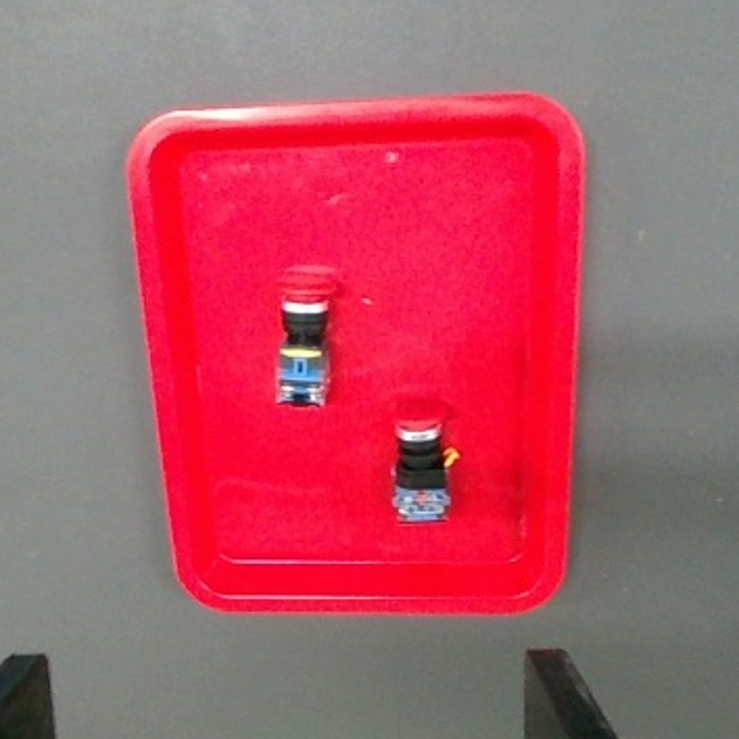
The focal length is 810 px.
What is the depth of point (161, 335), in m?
0.51
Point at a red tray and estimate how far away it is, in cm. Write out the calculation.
Location: (441, 203)
Opposite edges: (355, 103), (355, 610)
Span in pixels = 610 − 103 = 507 px
True span ≈ 32.9 cm
Depth = focal length × true span / span in pixels = 810 × 32.9 / 507 = 52.6 cm
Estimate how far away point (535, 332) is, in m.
0.51
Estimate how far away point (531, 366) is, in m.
0.52
